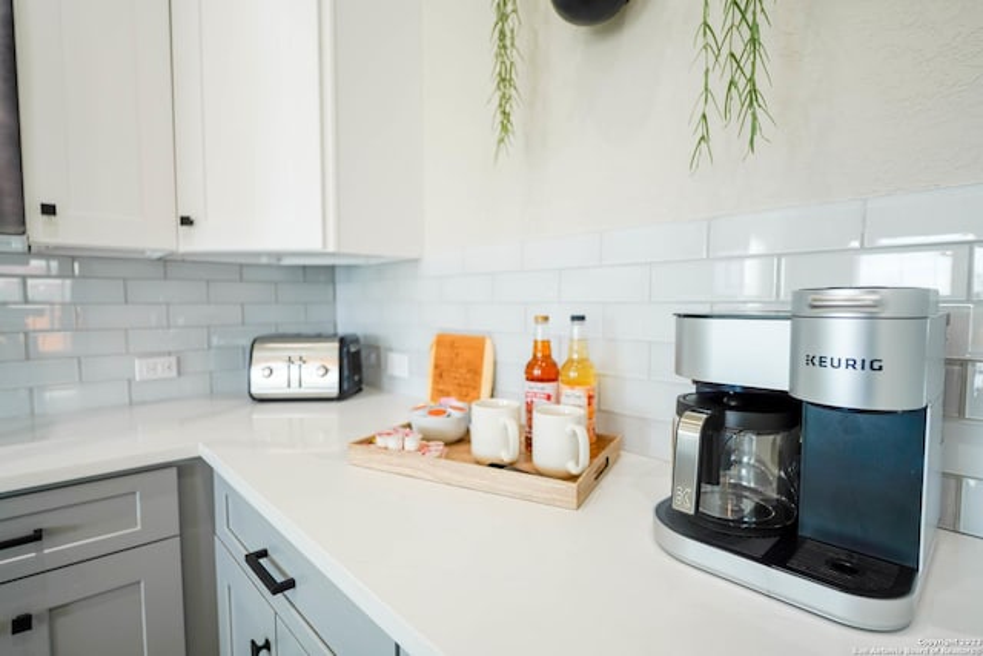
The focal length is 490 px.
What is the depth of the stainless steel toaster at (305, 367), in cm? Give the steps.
Edge pixels: (248, 367), (363, 367)
Actual span ≈ 37.4 cm
Span in pixels = 363 − 248 = 115 px
Distance from the camera = focal length × actual span ÷ span in pixels = 490 × 37.4 ÷ 115 = 159.4 cm
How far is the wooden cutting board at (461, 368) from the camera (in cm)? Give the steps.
Edge pixels: (464, 333), (464, 402)
Actual span ≈ 19.9 cm
Span in pixels = 402 − 333 = 69 px
Distance from the camera = focal length × actual span ÷ span in pixels = 490 × 19.9 ÷ 69 = 141.3 cm
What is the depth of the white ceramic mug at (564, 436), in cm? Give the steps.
Edge pixels: (560, 404), (560, 478)
Actual span ≈ 12.5 cm
Span in pixels = 478 − 404 = 74 px
Distance from the camera = focal length × actual span ÷ span in pixels = 490 × 12.5 ÷ 74 = 82.8 cm
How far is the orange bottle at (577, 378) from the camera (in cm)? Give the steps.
Edge pixels: (573, 315), (593, 442)
Actual span ≈ 27.2 cm
Span in pixels = √((593 − 573)² + (442 − 315)²) = 129 px
Distance from the camera = focal length × actual span ÷ span in pixels = 490 × 27.2 ÷ 129 = 103.3 cm
